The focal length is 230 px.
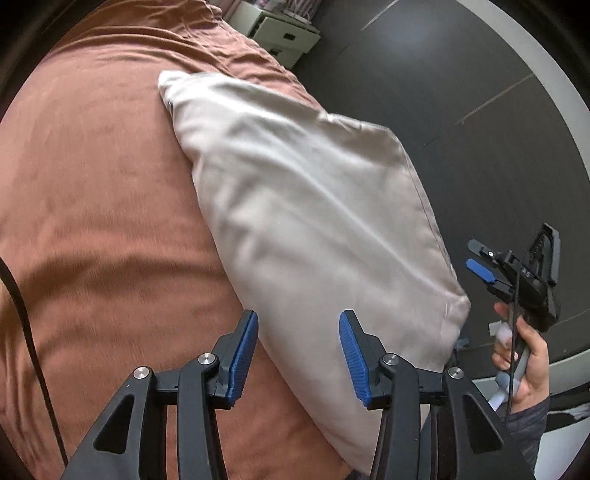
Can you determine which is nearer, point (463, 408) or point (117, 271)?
point (463, 408)

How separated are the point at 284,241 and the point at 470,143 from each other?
3.398 feet

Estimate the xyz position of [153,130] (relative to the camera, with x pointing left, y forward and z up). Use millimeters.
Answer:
(130, 153, 114)

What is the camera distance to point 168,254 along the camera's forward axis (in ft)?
0.46

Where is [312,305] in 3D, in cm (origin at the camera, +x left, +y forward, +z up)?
(-1.1, 14.8, -3.2)

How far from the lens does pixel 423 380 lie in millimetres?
66

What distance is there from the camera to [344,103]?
986mm

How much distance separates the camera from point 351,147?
0.764 feet

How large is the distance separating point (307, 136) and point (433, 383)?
0.739ft

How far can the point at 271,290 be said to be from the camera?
14.1 centimetres

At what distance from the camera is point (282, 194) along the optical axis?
0.533ft

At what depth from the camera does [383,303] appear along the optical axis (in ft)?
0.58

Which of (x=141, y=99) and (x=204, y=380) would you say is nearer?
(x=204, y=380)

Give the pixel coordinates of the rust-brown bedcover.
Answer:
(100, 192)

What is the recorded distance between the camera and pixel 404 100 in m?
0.79

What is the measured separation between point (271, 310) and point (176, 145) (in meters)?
0.16

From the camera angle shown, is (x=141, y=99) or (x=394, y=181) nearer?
(x=141, y=99)

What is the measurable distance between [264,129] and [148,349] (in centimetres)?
19.3
